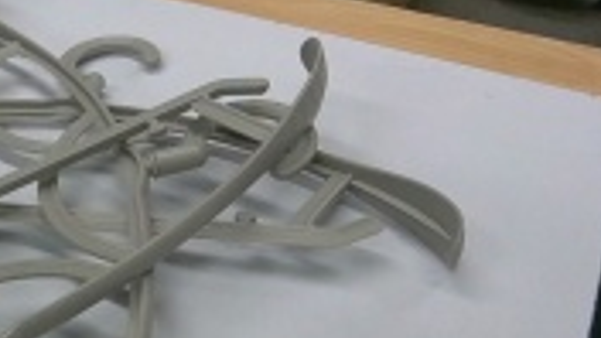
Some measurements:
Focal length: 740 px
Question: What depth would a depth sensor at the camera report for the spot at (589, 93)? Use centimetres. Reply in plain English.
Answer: Relative to the camera, the spot at (589, 93) sits at a depth of 45.6 cm.

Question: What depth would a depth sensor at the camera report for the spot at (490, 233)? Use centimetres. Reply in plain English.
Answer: Relative to the camera, the spot at (490, 233) sits at a depth of 34.5 cm.

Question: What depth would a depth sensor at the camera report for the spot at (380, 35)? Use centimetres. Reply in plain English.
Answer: Relative to the camera, the spot at (380, 35) sits at a depth of 51.8 cm.

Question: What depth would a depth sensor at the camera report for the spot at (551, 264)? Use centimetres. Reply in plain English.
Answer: Relative to the camera, the spot at (551, 264) sits at a depth of 33.0 cm.

